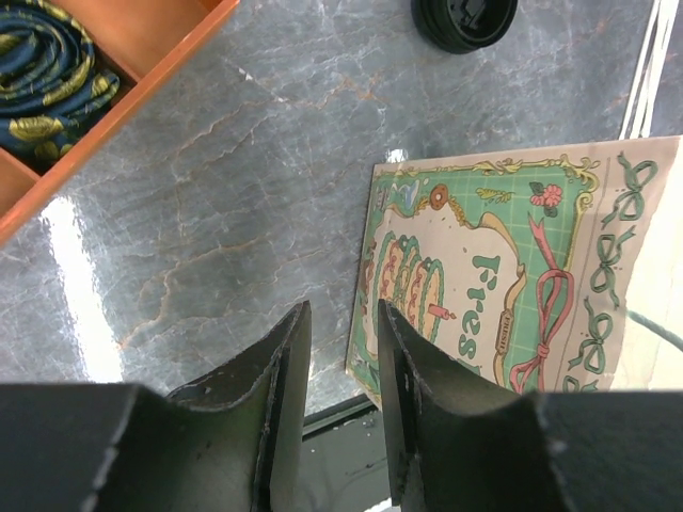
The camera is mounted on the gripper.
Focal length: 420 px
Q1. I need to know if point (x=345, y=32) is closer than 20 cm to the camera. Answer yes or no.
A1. no

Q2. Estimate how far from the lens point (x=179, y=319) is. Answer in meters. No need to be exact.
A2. Approximately 0.34 m.

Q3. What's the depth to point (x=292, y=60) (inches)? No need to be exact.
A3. It's roughly 14 in from the lens.

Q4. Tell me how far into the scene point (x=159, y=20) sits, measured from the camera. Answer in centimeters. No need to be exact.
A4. 30 cm or so.

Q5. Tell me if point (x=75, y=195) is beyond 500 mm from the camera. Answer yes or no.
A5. no

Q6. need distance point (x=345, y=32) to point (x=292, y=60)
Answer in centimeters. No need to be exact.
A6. 6 cm

